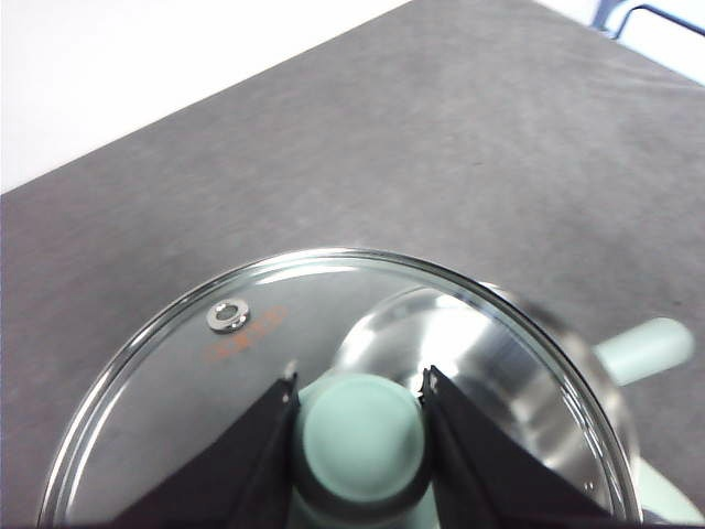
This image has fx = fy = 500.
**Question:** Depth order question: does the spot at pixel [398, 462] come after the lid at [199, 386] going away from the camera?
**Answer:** no

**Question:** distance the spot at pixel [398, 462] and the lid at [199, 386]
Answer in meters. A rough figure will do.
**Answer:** Measured in 3D, the distance from the spot at pixel [398, 462] to the lid at [199, 386] is 0.07 m.

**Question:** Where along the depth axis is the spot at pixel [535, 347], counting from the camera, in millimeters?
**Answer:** Measured from the camera, the spot at pixel [535, 347] is 163 mm away.

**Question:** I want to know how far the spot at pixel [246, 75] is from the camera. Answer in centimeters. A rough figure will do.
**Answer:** The camera is separated from the spot at pixel [246, 75] by 63 cm.

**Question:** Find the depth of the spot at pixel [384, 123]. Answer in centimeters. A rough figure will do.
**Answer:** The spot at pixel [384, 123] has a depth from the camera of 60 cm.

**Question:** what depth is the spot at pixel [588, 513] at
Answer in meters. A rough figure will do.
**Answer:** The spot at pixel [588, 513] has a depth from the camera of 0.07 m.

